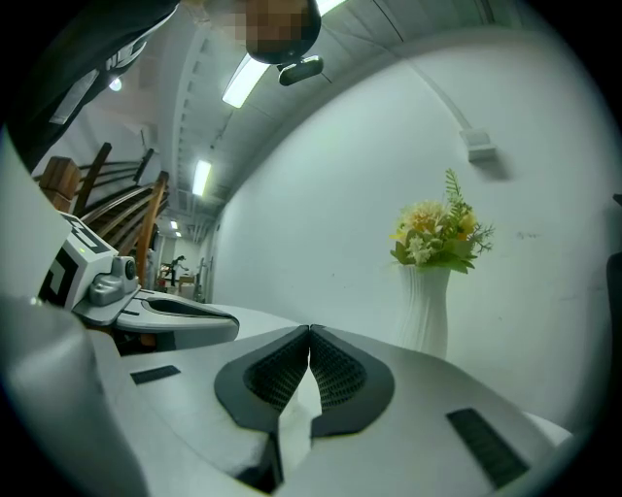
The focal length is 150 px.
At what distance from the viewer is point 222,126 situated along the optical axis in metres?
1.36

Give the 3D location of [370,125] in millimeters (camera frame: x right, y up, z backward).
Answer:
(255, 545, -517)

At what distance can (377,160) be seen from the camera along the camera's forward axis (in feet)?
1.60

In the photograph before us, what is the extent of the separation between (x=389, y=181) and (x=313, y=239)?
1.326ft

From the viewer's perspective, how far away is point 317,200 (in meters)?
0.70

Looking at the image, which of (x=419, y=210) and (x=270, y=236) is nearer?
(x=419, y=210)

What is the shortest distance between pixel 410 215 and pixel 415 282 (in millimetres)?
93

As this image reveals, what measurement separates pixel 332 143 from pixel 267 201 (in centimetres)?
66.9

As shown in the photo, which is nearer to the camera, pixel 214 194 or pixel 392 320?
pixel 392 320

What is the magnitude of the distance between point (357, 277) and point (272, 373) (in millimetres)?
468

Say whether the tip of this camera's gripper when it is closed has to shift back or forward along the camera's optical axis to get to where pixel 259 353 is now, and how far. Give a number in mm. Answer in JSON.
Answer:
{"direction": "back", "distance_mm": 42}

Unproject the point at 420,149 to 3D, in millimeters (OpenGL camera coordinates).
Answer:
(359, 328, -372)

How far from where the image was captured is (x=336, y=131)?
0.67 m

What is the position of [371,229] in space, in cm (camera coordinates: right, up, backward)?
(20.0, 6.1, -48.1)

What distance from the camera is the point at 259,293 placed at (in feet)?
3.23

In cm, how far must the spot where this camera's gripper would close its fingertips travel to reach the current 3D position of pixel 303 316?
62.0

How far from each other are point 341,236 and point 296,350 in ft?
1.69

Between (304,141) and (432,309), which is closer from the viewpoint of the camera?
(432,309)

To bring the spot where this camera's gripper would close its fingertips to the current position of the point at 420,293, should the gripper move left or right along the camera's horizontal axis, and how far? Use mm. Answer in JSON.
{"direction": "right", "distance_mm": 150}

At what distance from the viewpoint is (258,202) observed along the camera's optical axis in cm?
126.0

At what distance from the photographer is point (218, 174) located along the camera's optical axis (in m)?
2.32

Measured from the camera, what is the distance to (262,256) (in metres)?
1.03

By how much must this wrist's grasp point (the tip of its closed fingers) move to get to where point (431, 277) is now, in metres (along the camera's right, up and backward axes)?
(0.160, 0.014, -0.051)

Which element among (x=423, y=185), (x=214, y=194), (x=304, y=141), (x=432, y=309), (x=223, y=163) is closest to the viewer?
(x=432, y=309)

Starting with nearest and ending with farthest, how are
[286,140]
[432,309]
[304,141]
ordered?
[432,309] → [304,141] → [286,140]

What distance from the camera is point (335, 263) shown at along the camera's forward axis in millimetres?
575

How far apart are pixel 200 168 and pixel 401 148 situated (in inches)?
99.34
